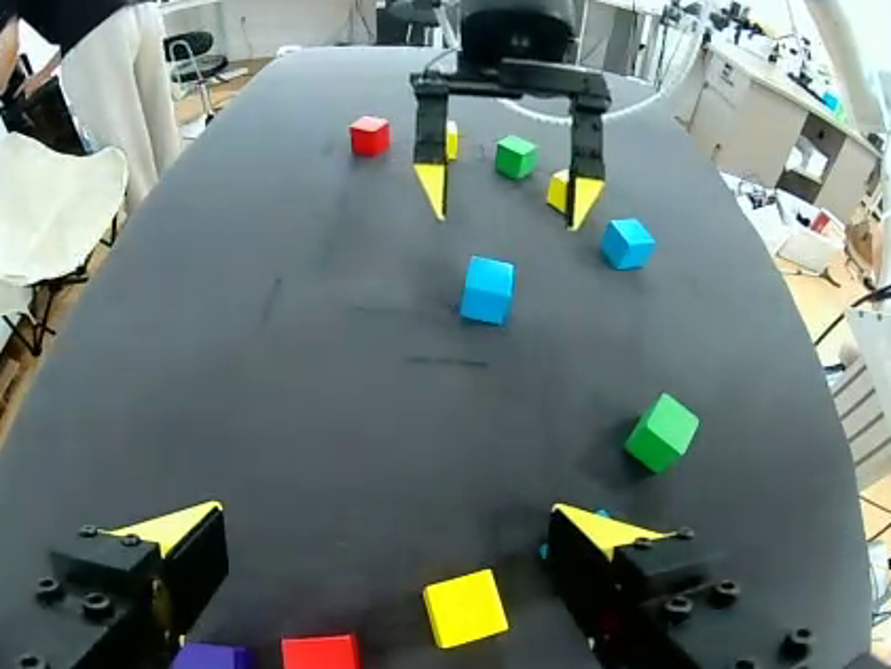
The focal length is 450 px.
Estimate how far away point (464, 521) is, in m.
0.22
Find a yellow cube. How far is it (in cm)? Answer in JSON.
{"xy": [464, 608], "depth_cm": 16.7}
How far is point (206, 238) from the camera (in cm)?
35.8
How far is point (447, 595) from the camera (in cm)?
17.1
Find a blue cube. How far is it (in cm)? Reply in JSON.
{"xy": [487, 291], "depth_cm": 27.3}
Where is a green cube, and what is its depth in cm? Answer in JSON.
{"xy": [663, 435], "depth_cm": 21.1}
